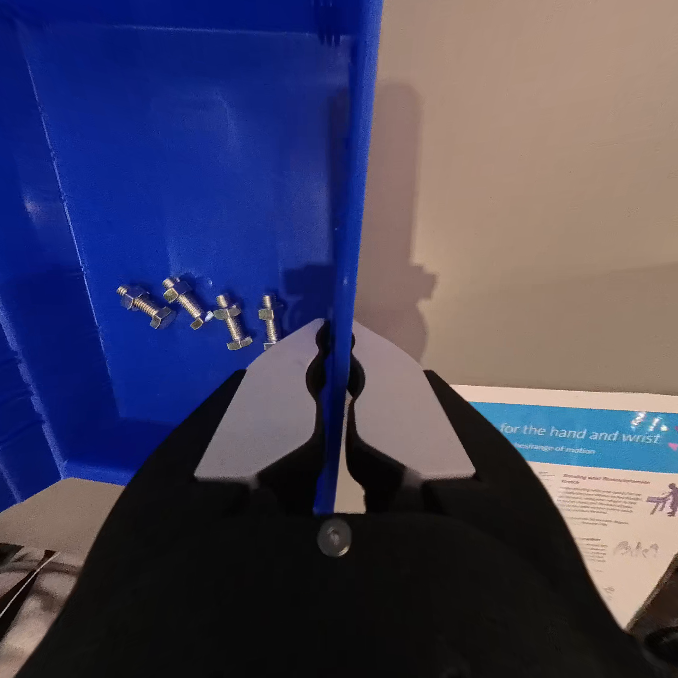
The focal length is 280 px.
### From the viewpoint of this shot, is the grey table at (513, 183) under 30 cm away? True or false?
True.

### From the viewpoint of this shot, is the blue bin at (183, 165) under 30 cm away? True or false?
True.

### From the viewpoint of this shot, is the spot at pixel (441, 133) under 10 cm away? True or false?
False.

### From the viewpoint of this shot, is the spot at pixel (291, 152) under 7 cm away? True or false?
False.

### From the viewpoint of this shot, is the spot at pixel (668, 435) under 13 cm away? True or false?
False.

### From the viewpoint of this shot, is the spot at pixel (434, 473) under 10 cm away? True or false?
True.

